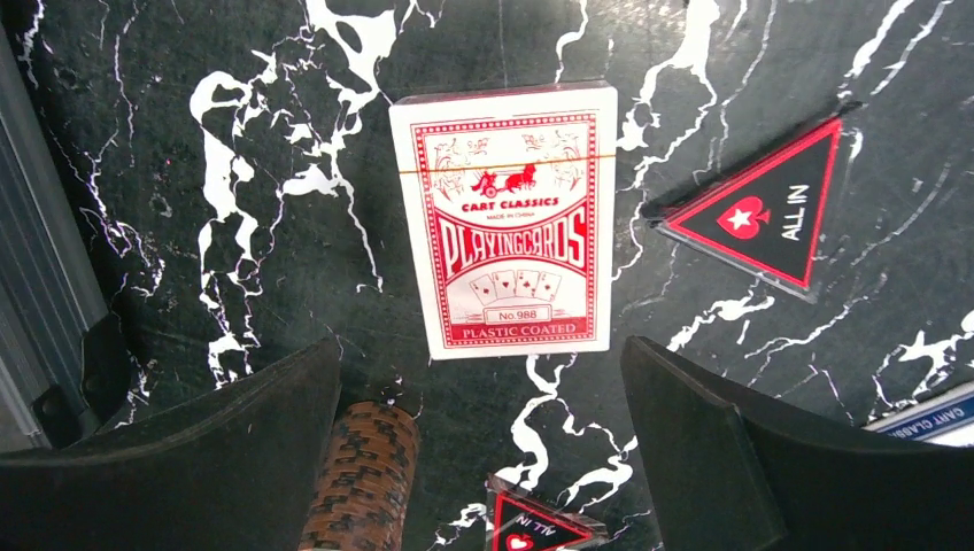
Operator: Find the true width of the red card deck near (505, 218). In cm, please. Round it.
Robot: 6 cm.
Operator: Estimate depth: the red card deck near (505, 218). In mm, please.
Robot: 157 mm.
